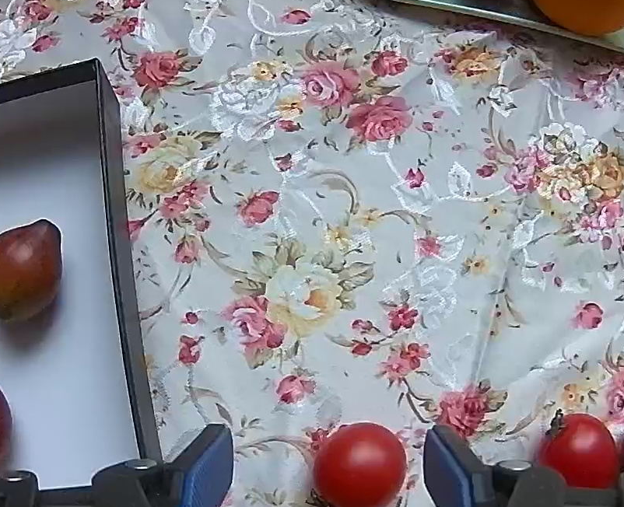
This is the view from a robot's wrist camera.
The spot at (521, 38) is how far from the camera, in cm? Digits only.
27.9
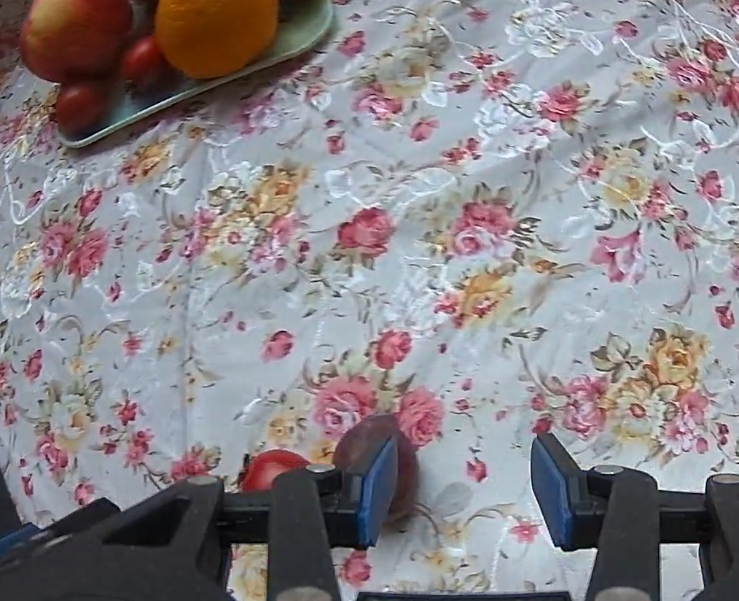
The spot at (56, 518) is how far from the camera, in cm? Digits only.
23.8
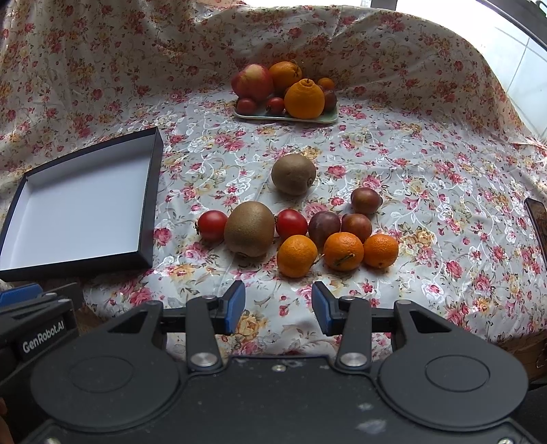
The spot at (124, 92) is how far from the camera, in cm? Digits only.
42.2
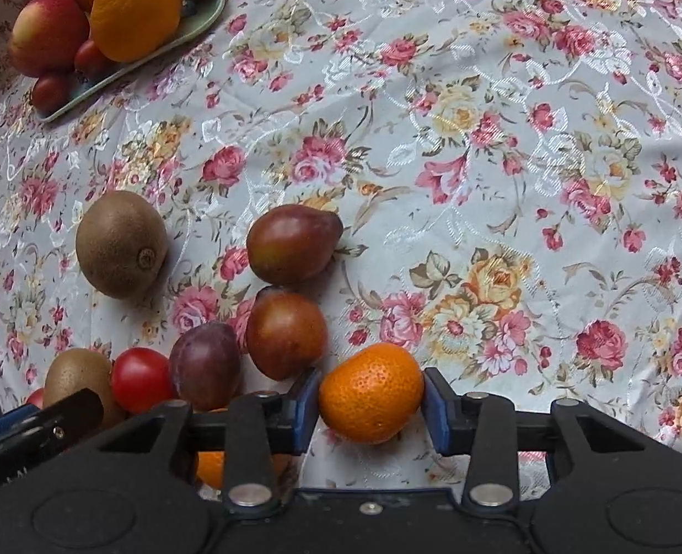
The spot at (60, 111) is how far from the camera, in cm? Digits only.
24.6
